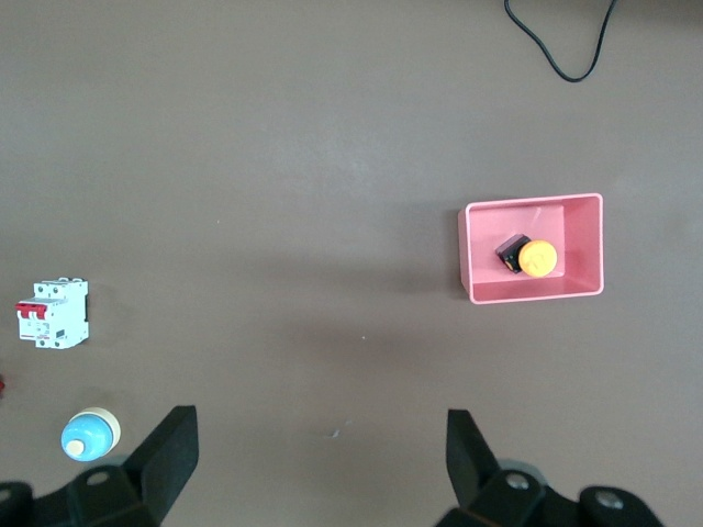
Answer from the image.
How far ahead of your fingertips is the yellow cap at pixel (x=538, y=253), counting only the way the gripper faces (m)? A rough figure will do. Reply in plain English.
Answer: 0.28 m forward.
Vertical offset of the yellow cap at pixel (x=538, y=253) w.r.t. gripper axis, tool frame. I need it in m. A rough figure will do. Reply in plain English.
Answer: Move 0.04 m up.
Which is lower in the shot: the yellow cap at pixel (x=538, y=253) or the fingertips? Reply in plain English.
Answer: The fingertips are lower in the shot.
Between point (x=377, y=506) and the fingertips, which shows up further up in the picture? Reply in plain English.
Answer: In the picture, the fingertips appear further up.
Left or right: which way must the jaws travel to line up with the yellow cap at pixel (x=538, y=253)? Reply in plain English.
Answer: Right, no doubt.
